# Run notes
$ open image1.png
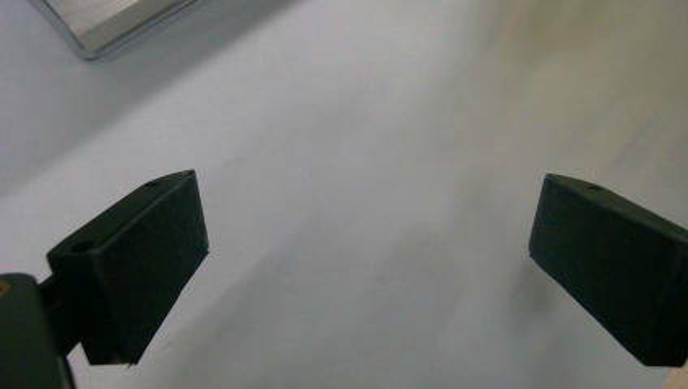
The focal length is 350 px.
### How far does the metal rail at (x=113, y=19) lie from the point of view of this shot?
The range from the camera to the metal rail at (x=113, y=19) is 16.4 cm.

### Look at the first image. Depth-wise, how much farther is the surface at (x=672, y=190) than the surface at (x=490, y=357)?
Measured from the camera, the surface at (x=672, y=190) sits behind the surface at (x=490, y=357) by 2.1 cm.

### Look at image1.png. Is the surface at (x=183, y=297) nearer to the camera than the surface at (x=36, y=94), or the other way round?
Comparing the surface at (x=36, y=94) with the surface at (x=183, y=297), the nearer to the camera is the surface at (x=183, y=297).

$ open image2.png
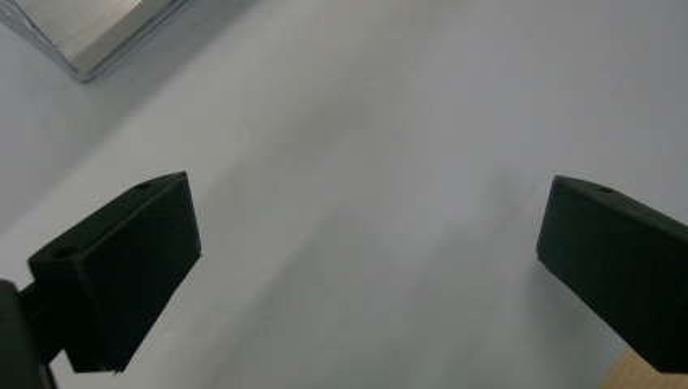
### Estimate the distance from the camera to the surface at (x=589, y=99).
In this image, the depth of the surface at (x=589, y=99) is roughly 13.0 cm.

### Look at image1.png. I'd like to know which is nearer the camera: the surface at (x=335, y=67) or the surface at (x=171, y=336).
Of the surface at (x=335, y=67) and the surface at (x=171, y=336), the shallower in depth is the surface at (x=171, y=336).

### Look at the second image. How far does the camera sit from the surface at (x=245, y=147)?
Measured from the camera, the surface at (x=245, y=147) is 15.0 cm away.

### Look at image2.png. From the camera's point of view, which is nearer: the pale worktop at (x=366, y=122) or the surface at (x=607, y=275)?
In the comparison between the pale worktop at (x=366, y=122) and the surface at (x=607, y=275), the closer to the camera is the surface at (x=607, y=275).

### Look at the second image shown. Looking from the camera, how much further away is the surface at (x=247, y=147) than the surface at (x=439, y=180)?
The additional distance from the camera to the surface at (x=247, y=147), beyond the surface at (x=439, y=180), is 2.2 cm.

